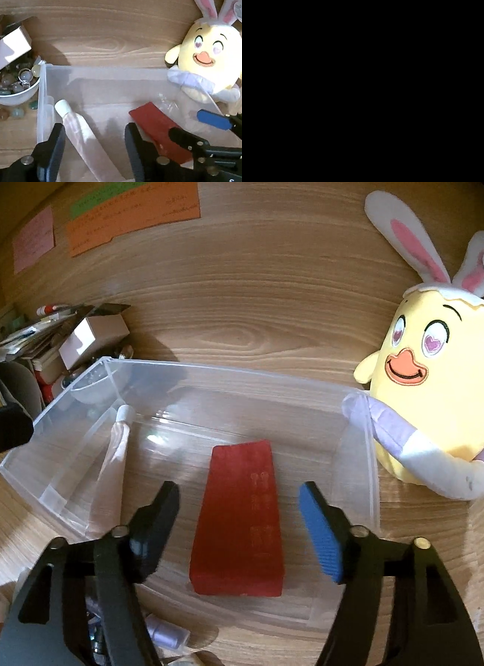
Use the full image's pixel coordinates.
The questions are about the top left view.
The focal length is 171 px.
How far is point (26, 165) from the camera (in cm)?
7.3
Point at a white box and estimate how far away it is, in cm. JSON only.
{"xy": [4, 50], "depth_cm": 19.3}
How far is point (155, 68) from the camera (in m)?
0.404
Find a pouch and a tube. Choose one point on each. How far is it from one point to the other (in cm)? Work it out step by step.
Pouch: at (160, 135), depth ≈ 23.5 cm
Tube: at (85, 135), depth ≈ 21.8 cm
Difference in the image plane ≈ 11.1 cm
Depth difference = 23.5 - 21.8 = 1.7 cm
Distance = sqrt(difference in the image plane^2 + depth difference^2) = sqrt(11.1^2 + 1.7^2) = 11.2 cm
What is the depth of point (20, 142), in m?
0.210
